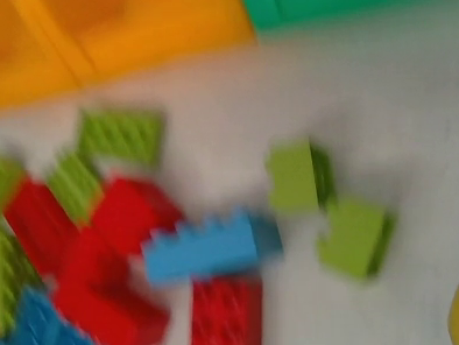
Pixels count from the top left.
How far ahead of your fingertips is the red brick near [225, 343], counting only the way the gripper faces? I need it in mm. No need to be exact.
The remaining forward travel before the fingers are even with the red brick near [225, 343] is 82 millimeters.
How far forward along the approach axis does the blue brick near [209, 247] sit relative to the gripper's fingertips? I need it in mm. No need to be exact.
For the fingertips to be even with the blue brick near [209, 247], the arm must advance 103 millimeters.
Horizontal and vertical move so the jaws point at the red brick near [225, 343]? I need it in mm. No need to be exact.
For the TCP to aim directly at the red brick near [225, 343], the required in-plane correction is 4 millimeters right and 111 millimeters down.
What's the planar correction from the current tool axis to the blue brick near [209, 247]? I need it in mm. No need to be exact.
Aligning the claw with the blue brick near [209, 247] in the end effector's frame takes 4 millimeters left and 71 millimeters down.
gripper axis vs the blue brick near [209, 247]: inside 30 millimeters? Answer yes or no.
no
